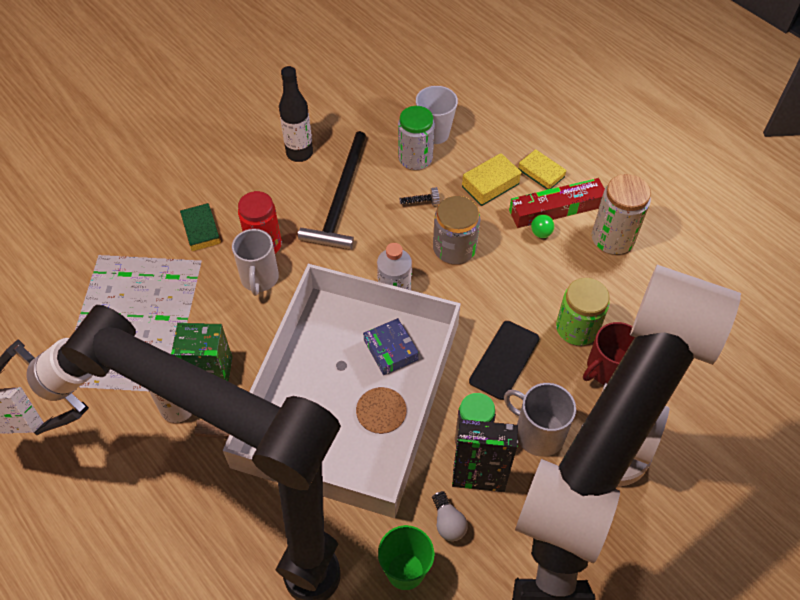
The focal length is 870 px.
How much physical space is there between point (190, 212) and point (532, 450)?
840 millimetres

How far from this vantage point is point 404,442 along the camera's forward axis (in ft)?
5.032

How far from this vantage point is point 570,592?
115.0cm

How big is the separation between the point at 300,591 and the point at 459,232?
709mm

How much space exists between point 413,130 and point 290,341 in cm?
50.4

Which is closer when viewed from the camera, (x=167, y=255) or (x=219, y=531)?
(x=219, y=531)

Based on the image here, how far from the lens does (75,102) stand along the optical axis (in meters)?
1.997

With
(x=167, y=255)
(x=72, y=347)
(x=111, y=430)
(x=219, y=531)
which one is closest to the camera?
(x=72, y=347)

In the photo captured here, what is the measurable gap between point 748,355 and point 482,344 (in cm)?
49.8

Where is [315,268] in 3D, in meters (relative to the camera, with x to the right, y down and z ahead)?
(-0.160, -0.060, 1.651)

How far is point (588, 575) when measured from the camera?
1.410 m

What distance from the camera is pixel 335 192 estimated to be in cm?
182.5

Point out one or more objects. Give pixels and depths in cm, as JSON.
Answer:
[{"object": "box", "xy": [203, 347], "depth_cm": 150.5}, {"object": "ball", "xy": [542, 226], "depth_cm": 174.9}]

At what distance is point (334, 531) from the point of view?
144.9 centimetres

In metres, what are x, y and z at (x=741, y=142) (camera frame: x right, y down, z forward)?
(0.757, -0.349, 1.931)

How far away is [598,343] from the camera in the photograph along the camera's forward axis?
161.8 centimetres

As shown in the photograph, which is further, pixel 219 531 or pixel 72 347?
pixel 219 531

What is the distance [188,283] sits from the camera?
172.2 centimetres
